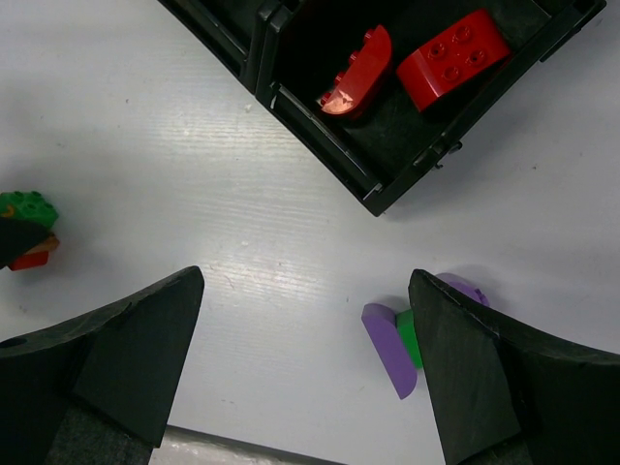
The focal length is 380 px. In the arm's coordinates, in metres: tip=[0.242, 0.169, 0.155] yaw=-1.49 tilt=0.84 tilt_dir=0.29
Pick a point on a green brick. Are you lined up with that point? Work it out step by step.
Green brick: at (22, 205)
Where the gripper would land if lowered straight down: (356, 243)
Offset right in the picture: about -0.274 m
Offset up in the picture: about 0.030 m
Picture right, in the arm's axes = (cos(yaw), sin(yaw)) = (cos(-1.49), sin(-1.49)) = (0.081, -0.997)
Picture up, in the arm's axes = (-sin(yaw), cos(yaw)) = (0.997, 0.081)
Move = offset right * picture right + offset up * picture up = -0.274 * (0.081, -0.997) + 0.030 * (0.997, 0.081) = (0.008, 0.276) m
New position = tip + move = (0.242, 0.169) + (0.008, 0.276) = (0.250, 0.445) m
Distance to move = sqrt(0.008^2 + 0.276^2) = 0.276 m
Lined up (within 0.02 m)? 0.276 >= 0.02, so no
